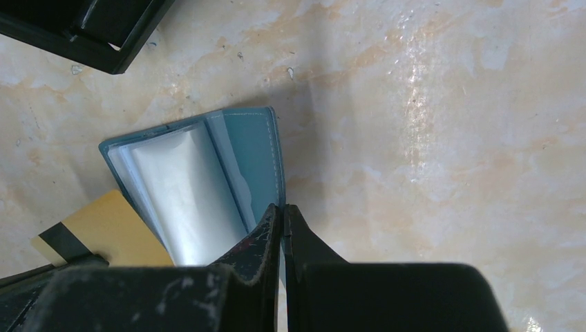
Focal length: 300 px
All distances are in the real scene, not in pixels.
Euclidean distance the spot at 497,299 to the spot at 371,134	0.155 m.
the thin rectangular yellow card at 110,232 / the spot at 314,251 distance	0.172 m.
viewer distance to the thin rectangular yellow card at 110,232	0.199 m.
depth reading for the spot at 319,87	0.170 m.
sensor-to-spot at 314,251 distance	0.087 m.
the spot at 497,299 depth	0.211 m.
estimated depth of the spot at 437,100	0.163 m.
